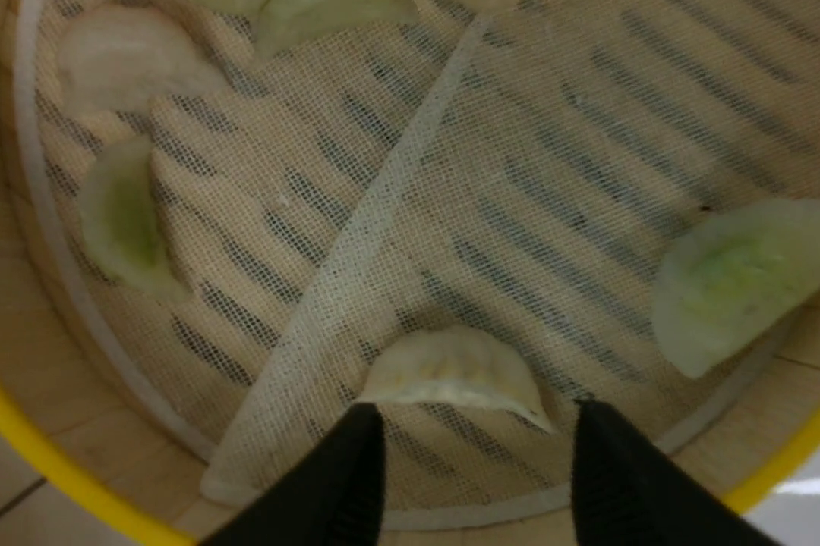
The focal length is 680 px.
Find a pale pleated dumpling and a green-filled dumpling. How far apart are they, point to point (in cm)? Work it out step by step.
Pale pleated dumpling: at (458, 368), depth ≈ 18.2 cm
Green-filled dumpling: at (742, 280), depth ≈ 17.6 cm
Difference in the image plane ≈ 7.7 cm
Depth difference = 18.2 − 17.6 = 0.6 cm
Total distance = √(difference in the image plane² + depth difference²) = √(7.7² + 0.6²) = 7.7 cm
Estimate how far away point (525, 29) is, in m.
0.190
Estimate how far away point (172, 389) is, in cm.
18.1
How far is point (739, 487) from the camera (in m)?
0.159
